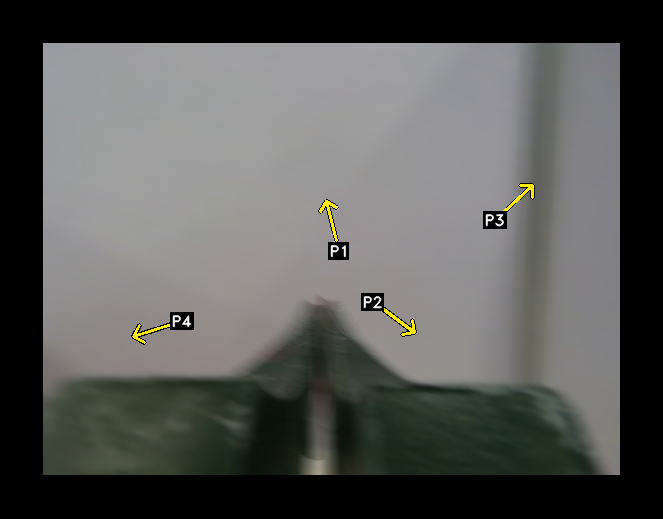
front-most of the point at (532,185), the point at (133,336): point at (532,185)
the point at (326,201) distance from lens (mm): 629
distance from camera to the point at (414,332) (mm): 741
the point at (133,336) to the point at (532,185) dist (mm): 831
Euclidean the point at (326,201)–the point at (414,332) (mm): 334
